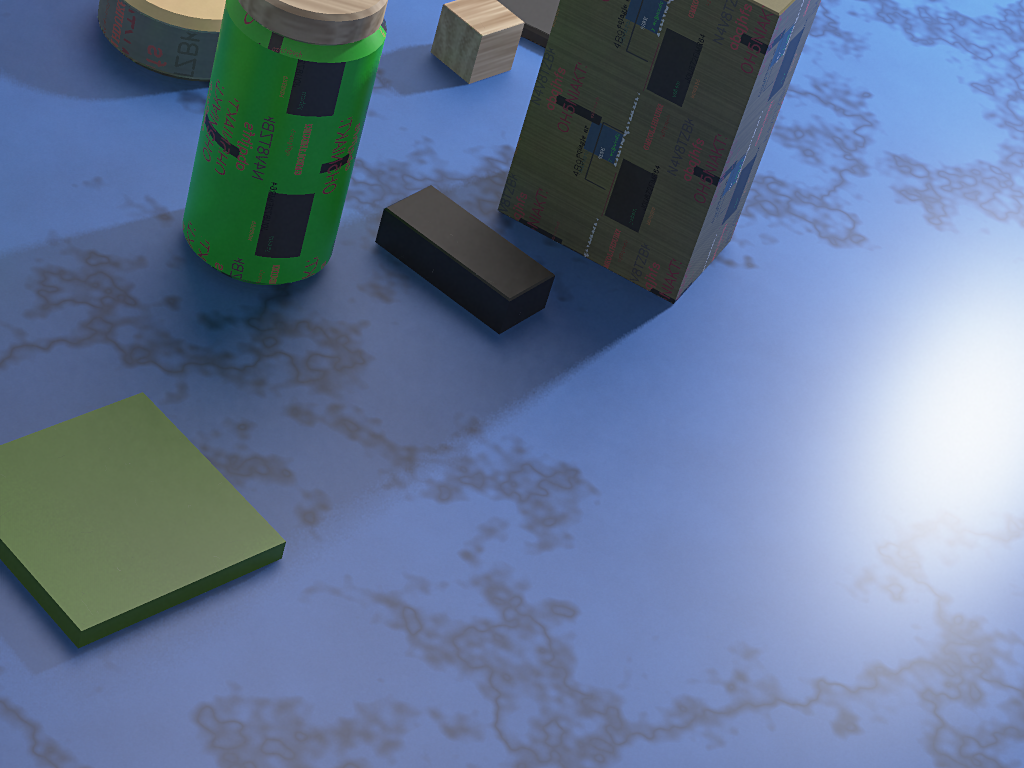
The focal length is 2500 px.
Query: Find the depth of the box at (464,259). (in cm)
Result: ~108.2 centimetres.
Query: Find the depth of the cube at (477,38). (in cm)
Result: ~120.6 centimetres.
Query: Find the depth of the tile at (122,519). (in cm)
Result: ~93.1 centimetres.
